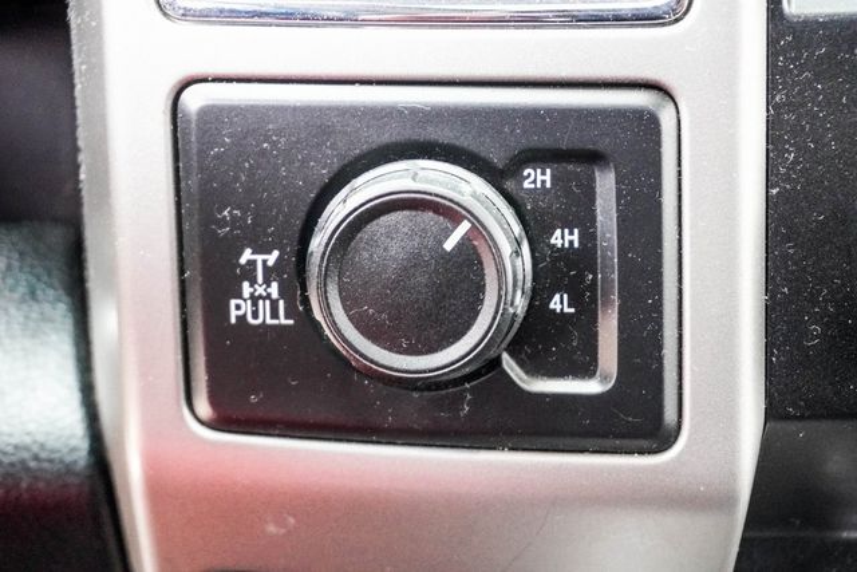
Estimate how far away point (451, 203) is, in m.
0.305
